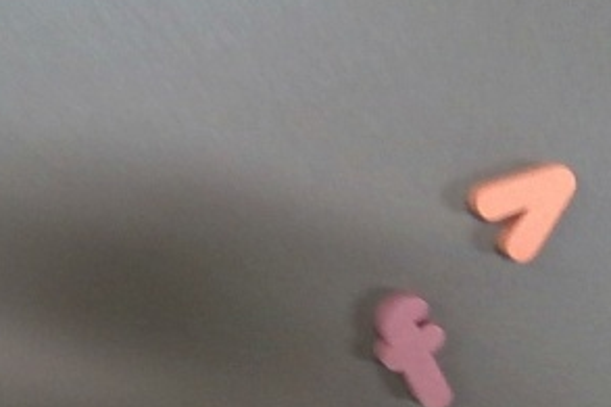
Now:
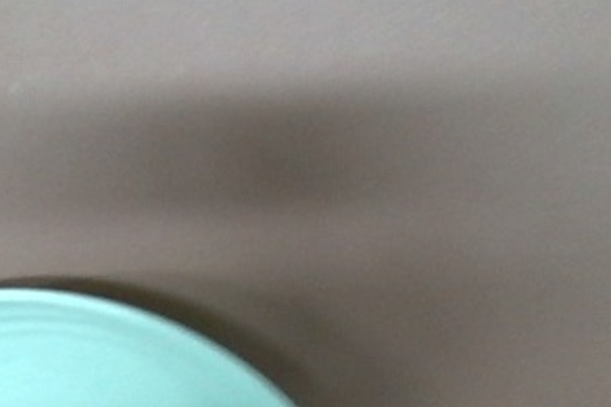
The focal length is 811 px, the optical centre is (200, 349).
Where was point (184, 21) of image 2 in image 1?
out of view
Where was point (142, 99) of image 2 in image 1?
out of view
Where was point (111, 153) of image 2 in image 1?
out of view
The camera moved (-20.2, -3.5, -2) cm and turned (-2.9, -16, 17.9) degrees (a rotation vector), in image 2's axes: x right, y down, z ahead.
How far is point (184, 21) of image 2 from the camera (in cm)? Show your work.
Match in image 1: out of view, so can't triangulate
Depth by eye ≈ 20.7 cm
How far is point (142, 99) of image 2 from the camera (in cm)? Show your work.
Match in image 1: out of view, so can't triangulate
Depth by eye ≈ 21.5 cm
